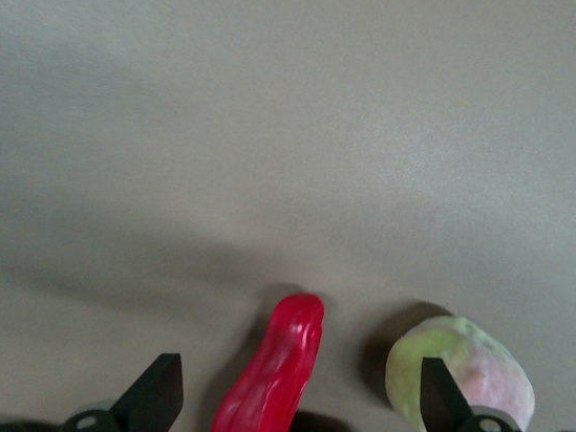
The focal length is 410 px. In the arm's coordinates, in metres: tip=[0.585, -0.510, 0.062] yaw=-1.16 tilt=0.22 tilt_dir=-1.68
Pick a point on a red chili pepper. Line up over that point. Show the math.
Red chili pepper: at (255, 413)
Spot straight below the gripper: (292, 338)
Error right in the picture: about -0.020 m
Error up in the picture: about -0.036 m
Picture right, in the arm's axes = (cos(yaw), sin(yaw)) = (cos(-1.16), sin(-1.16)) = (0.399, -0.917)
Picture up, in the arm's axes = (-sin(yaw), cos(yaw)) = (0.917, 0.399)
Move = error right * picture right + error up * picture up = -0.020 * (0.399, -0.917) + (-0.036) * (0.917, 0.399) = (-0.041, 0.004) m
Goal = tip + move = (0.585, -0.510) + (-0.041, 0.004) = (0.544, -0.506) m
Distance to move = sqrt((-0.041)^2 + 0.004^2) = 0.041 m
Lined up before the move (within 0.02 m)? 0.041 >= 0.02, so no
